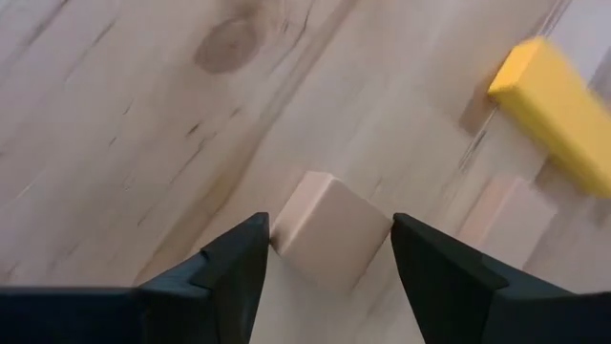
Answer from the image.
Question: If this image is rotated 90 degrees clockwise, would the yellow bar at (559, 114) end up below or above the gripper?
Answer: below

Question: Would a small leftward step of the gripper, as seen by the wrist camera, shrink its side-to-side gap to the yellow bar at (559, 114)?
Answer: no

Question: Taking the top-left corner as the origin, which would have the minimum y pixel coordinate, the yellow bar at (559, 114) or the plain cube at (332, 229)?
Answer: the yellow bar

